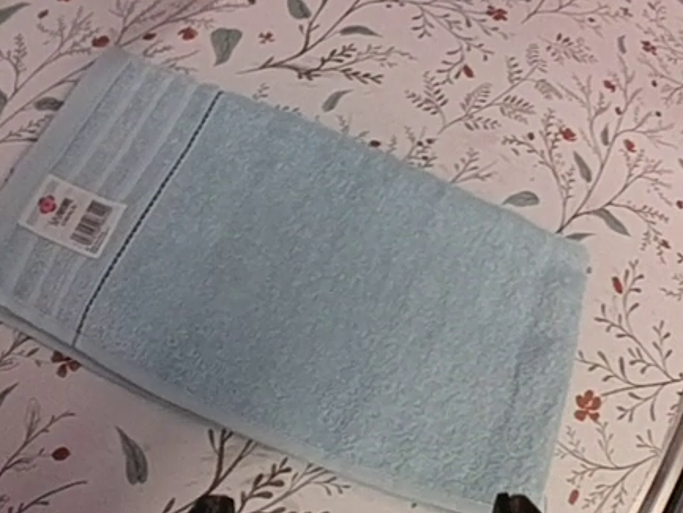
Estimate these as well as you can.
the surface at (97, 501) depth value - 19.9 centimeters
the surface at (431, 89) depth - 32.3 centimeters
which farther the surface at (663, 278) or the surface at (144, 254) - the surface at (663, 278)
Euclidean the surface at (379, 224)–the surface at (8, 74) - 24.1 centimeters
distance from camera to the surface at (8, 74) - 27.1 centimeters
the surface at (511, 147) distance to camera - 31.7 centimeters
